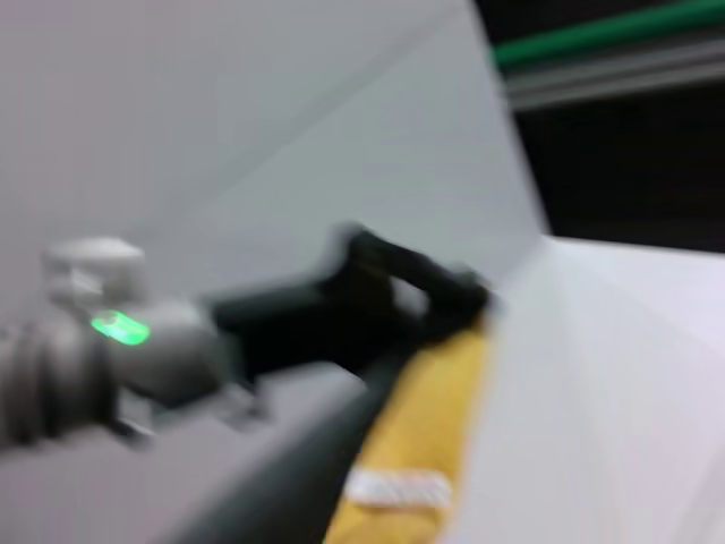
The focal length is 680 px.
- farther item, the spot at pixel <298, 179> vs the spot at pixel <642, 304>: The spot at pixel <642, 304>
- depth of the spot at pixel <504, 156>: 981 mm
- depth to the spot at pixel <480, 482>: 747 mm
